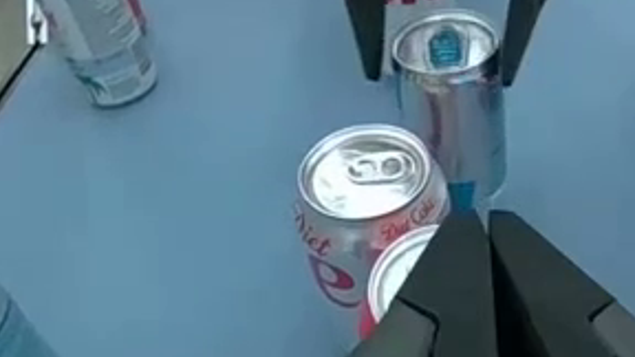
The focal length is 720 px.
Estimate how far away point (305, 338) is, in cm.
37.8
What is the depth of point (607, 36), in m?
0.550
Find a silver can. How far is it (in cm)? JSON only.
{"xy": [446, 42], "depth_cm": 33.3}
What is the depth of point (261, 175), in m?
0.477
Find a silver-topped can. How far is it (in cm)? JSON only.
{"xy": [369, 175], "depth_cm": 28.9}
